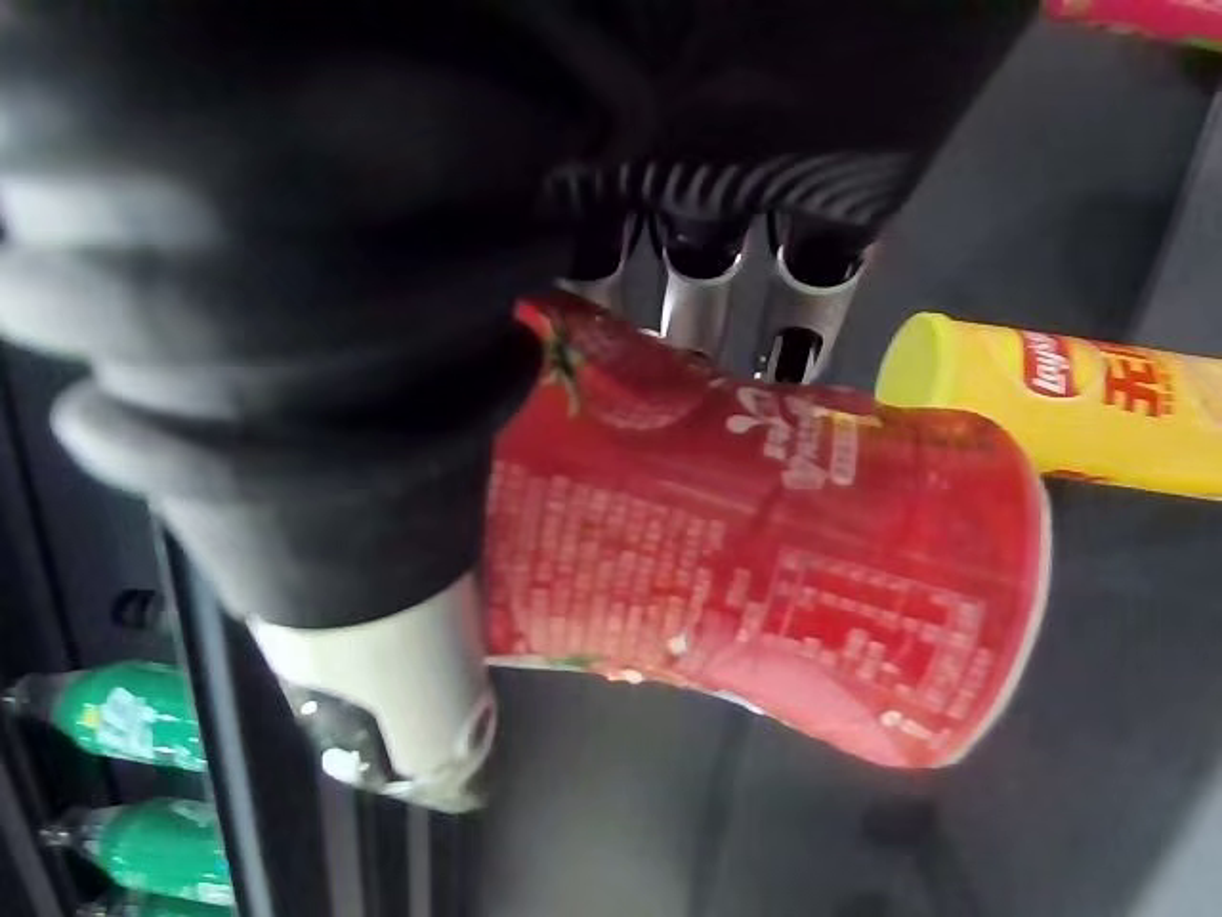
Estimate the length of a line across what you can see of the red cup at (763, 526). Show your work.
Physical size: about 5.3 cm
Endpoints: (718, 696), (800, 388)
Size in the image = sqrt((800 - 718)^2 + (696 - 388)^2) = 319 px
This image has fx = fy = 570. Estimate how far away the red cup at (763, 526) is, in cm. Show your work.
Distance = focal length * physical size / size in the image = 570 * 5.3 / 319 = 9.5 cm
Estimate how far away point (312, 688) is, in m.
0.067
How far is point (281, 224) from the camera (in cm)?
4.1
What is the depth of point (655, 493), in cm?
8.6
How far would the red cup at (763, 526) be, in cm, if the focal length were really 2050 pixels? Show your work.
Distance = focal length * physical size / size in the image = 2050 * 5.3 / 319 = 34.1 cm
